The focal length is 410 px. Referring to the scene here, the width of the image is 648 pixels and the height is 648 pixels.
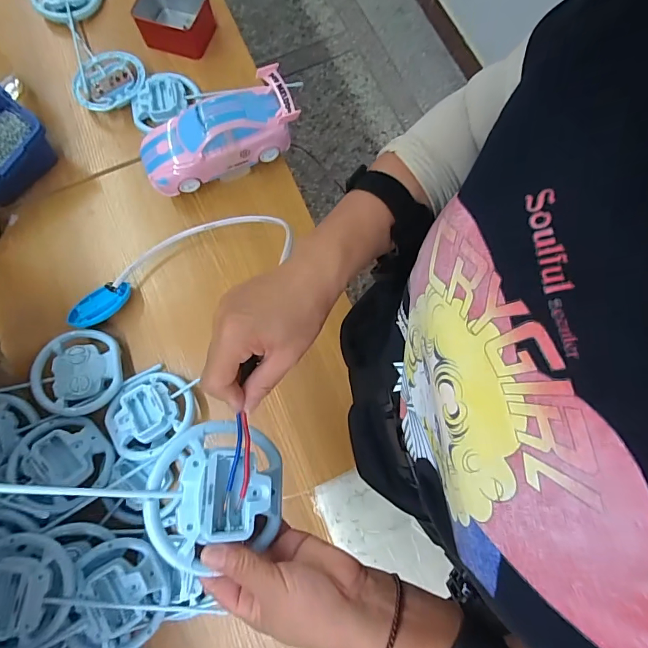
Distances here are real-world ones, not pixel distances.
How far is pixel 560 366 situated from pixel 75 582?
48.6 centimetres

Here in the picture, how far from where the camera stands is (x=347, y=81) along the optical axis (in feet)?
4.551

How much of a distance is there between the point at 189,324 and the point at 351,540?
33.4 centimetres

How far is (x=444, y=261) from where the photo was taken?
19.3cm

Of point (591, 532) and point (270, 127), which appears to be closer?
point (591, 532)

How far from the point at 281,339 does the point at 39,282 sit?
47.8 cm

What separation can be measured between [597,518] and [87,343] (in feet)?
1.748

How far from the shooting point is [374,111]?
138.3 cm

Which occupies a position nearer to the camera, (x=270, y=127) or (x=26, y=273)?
(x=270, y=127)

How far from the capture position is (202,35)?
0.576m

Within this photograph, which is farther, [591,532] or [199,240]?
[199,240]

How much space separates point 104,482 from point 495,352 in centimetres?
46.2

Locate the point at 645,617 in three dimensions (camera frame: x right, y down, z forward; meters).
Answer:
(0.106, 0.096, 0.135)

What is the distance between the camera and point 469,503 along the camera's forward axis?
0.180m

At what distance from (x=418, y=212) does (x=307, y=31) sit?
136.9cm

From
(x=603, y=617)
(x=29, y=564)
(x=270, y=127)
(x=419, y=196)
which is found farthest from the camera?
(x=270, y=127)

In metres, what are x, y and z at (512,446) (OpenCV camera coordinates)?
(0.077, 0.050, 0.169)

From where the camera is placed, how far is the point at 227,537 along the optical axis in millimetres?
285

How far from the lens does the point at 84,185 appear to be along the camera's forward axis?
57.8 cm

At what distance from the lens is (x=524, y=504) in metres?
0.163

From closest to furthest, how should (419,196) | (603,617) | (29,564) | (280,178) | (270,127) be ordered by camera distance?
1. (603,617)
2. (419,196)
3. (29,564)
4. (270,127)
5. (280,178)

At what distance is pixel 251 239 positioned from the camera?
0.561m

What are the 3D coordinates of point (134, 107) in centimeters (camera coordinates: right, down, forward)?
(-26.2, -29.9, 57.0)
